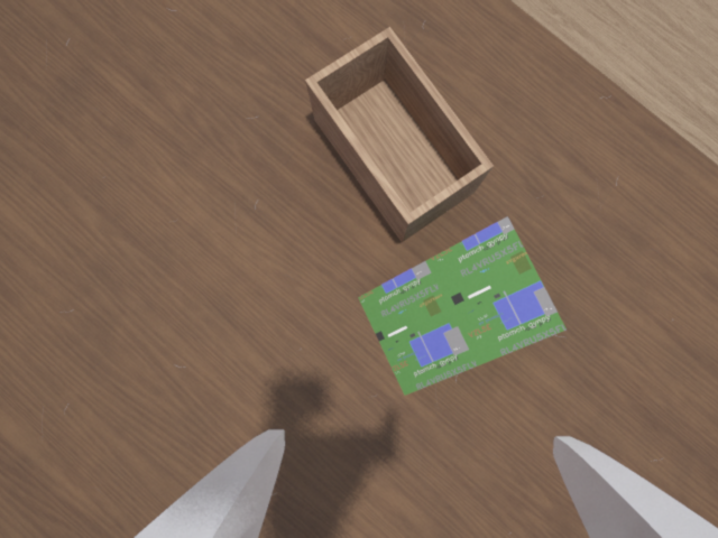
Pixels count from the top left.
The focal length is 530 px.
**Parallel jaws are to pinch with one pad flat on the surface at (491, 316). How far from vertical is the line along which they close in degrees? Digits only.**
33

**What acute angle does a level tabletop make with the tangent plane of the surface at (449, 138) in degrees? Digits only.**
90

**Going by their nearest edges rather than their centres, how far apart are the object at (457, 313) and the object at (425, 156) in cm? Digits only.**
3.1

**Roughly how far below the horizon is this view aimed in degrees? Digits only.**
82

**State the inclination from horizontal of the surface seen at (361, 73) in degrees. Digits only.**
90

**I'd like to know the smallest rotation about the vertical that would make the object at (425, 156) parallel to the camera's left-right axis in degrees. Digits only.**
55

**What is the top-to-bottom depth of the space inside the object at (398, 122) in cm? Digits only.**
7.6

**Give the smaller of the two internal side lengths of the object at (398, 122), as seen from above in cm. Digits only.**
7.6

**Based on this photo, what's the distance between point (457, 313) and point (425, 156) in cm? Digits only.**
16.6

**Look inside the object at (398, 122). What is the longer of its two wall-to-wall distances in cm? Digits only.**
14.1

